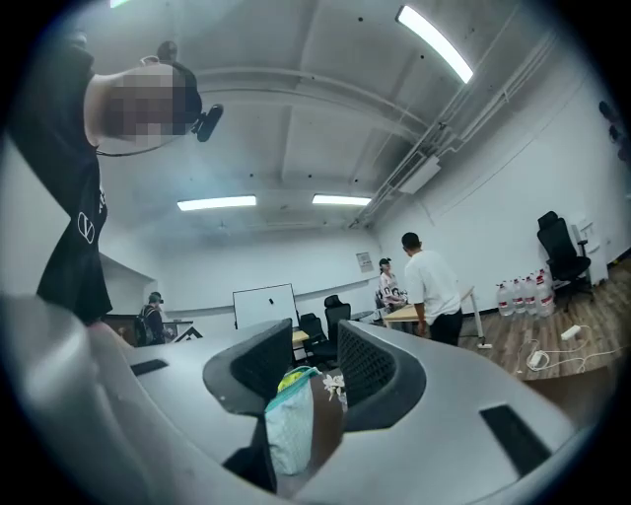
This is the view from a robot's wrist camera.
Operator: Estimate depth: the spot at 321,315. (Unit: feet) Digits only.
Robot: 10.7
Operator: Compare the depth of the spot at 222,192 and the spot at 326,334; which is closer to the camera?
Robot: spot at 222,192
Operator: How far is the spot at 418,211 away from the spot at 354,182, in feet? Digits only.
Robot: 5.5
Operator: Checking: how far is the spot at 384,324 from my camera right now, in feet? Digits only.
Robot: 10.7
